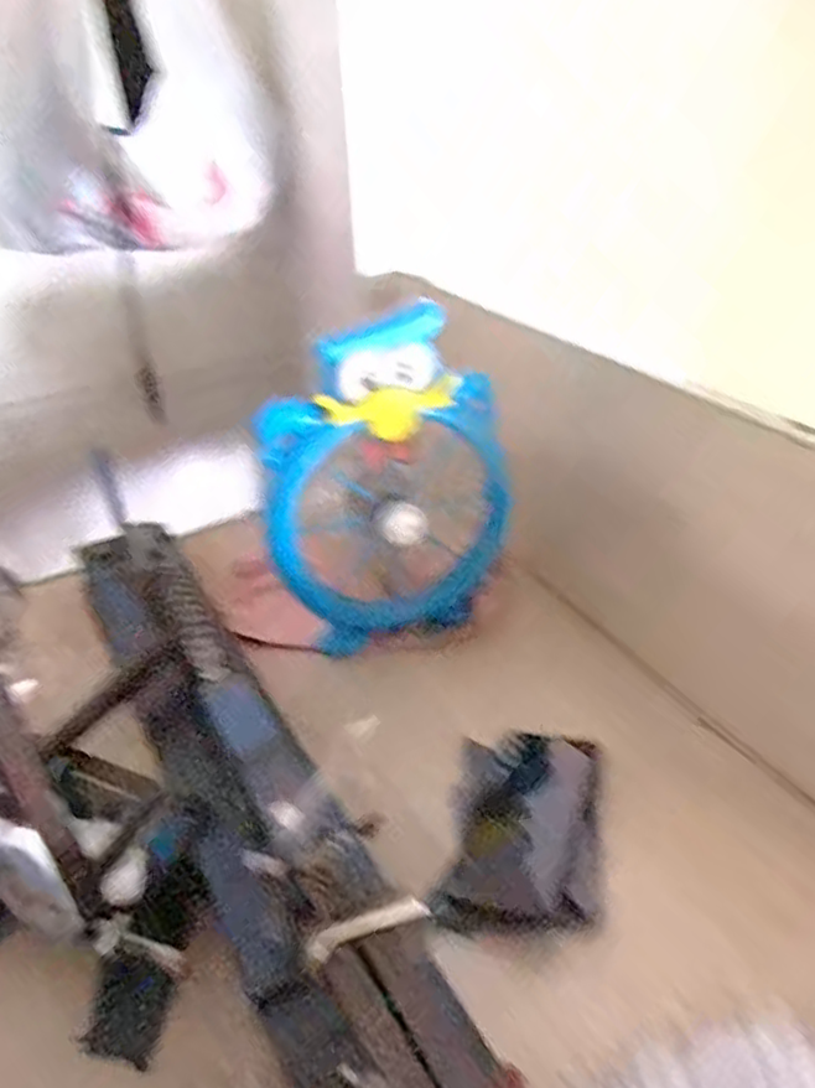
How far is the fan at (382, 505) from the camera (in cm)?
69.4
